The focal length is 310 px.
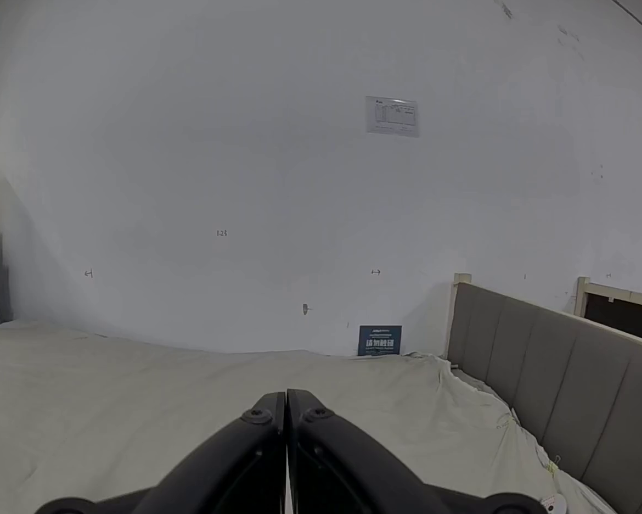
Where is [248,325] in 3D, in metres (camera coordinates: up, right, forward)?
(-0.274, -0.284, 1.195)

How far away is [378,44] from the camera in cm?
115.8

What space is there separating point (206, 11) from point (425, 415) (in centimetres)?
177.9

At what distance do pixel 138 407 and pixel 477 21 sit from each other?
2.113 m

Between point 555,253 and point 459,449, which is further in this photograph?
point 555,253

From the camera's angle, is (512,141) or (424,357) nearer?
(424,357)

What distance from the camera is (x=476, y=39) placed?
3.880ft

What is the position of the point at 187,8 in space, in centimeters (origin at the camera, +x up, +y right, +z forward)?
(119.3, -60.2, 108.3)

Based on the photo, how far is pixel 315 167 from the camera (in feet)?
3.866

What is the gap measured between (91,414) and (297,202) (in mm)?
980

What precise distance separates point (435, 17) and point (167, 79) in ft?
4.250

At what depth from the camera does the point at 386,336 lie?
1235 millimetres

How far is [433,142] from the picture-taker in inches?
47.33

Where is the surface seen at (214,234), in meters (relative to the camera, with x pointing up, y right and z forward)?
(0.090, -0.416, 1.168)

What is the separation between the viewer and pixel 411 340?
1243 mm

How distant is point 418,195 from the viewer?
3.975ft

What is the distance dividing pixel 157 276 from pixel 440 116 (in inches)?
54.03

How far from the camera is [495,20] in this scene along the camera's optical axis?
3.883ft

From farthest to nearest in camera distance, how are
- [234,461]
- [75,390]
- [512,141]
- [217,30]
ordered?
[512,141] > [217,30] > [75,390] > [234,461]

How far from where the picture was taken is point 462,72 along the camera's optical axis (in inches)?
46.83

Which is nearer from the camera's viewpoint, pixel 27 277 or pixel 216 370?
pixel 216 370

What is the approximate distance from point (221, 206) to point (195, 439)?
852mm

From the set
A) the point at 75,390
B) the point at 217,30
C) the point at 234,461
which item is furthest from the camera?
the point at 217,30
